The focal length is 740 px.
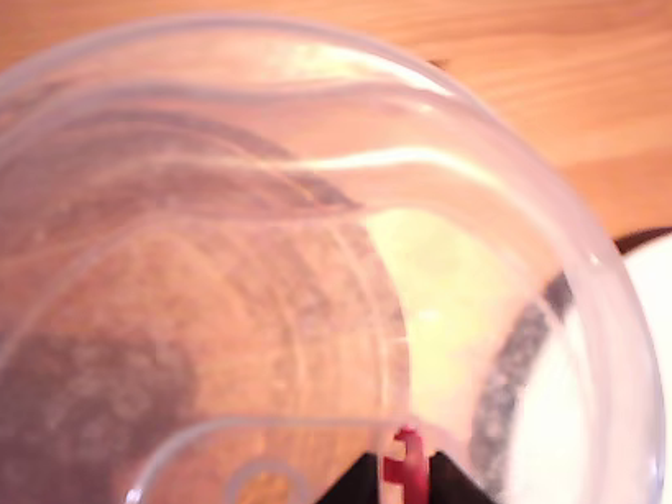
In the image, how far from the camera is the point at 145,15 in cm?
26.6

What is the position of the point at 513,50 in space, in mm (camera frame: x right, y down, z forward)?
(69, -78, 294)

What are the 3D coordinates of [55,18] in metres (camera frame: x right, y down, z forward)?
(-0.092, -0.076, 0.260)

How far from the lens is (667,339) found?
0.289 meters

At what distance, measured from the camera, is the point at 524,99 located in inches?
11.57

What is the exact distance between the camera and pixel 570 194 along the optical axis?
289mm

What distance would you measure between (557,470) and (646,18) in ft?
0.615

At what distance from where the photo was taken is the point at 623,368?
290mm

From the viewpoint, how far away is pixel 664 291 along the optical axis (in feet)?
0.935

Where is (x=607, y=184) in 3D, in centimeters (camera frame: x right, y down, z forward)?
(11.0, -2.7, 29.9)

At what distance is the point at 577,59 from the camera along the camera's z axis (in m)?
0.300

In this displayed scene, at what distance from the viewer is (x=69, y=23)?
261mm

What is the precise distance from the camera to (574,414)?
0.941ft

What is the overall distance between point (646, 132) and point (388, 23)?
115 millimetres

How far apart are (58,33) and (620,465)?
10.22 inches

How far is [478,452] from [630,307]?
0.281ft

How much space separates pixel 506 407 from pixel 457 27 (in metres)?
0.147

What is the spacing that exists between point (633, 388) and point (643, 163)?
0.303 ft
